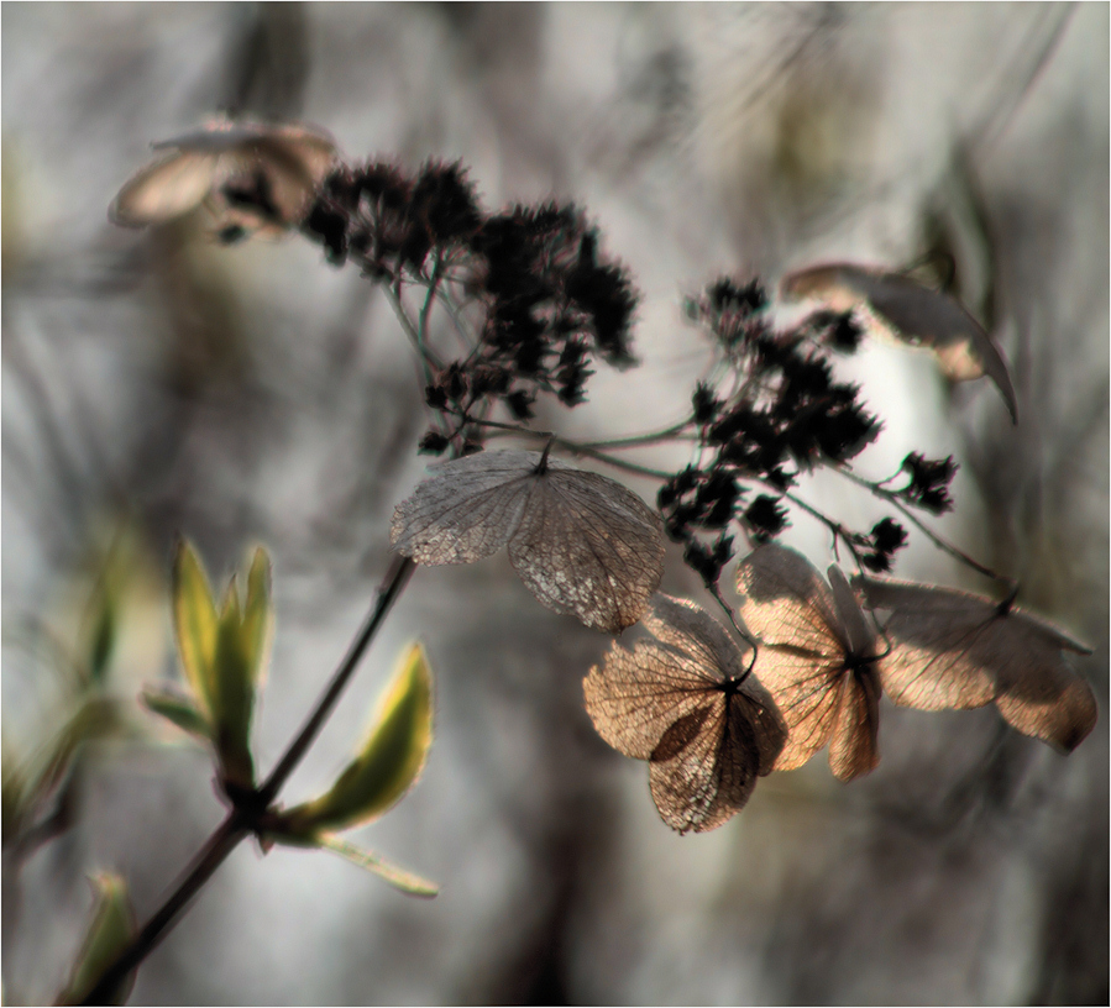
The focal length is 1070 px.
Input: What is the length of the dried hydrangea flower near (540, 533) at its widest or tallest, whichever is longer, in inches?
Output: Roughly 0.9 inches.
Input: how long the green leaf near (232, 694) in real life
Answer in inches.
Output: Roughly 0.9 inches.
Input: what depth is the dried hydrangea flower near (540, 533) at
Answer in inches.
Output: Roughly 3.8 inches.
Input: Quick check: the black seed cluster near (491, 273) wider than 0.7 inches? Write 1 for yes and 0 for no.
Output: 1
